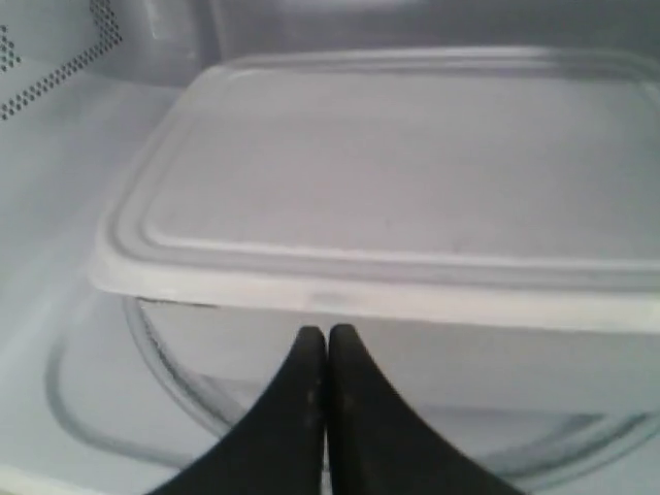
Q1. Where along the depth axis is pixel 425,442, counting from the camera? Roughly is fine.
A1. 7 cm

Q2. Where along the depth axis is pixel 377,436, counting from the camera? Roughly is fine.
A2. 7 cm

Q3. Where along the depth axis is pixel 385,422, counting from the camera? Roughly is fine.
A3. 8 cm

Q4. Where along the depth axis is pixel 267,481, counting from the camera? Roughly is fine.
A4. 6 cm

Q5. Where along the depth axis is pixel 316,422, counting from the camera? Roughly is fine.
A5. 8 cm

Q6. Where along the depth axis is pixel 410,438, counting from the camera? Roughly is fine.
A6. 7 cm

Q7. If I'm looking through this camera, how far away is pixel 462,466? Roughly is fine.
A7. 7 cm

